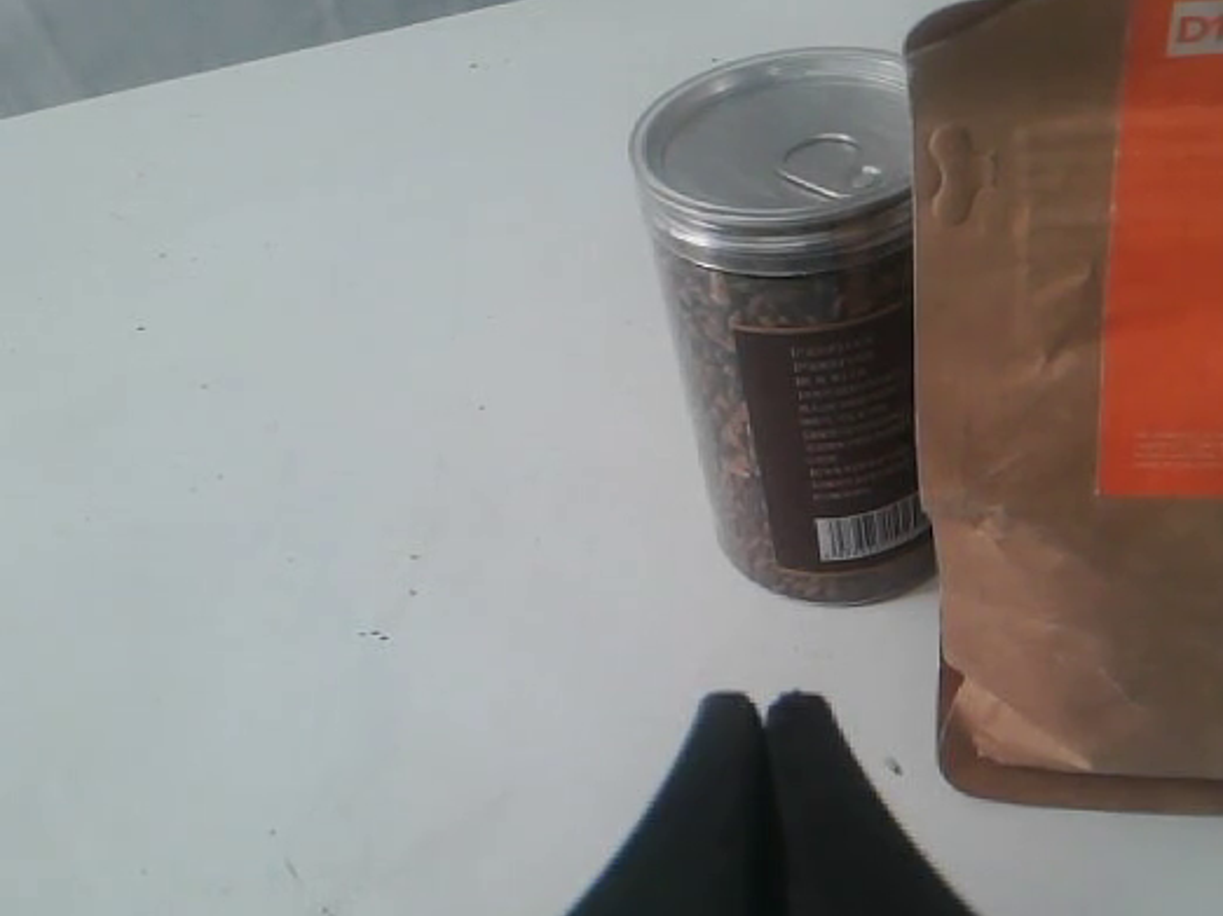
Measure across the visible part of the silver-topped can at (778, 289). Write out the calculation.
Actual size: about 13.8 cm
Edges: (762, 56), (801, 601)
Apparent size = sqrt((801 - 762)^2 + (601 - 56)^2) = 546 px
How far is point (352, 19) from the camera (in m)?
0.682
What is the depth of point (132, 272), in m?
0.497
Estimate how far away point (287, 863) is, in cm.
27.5
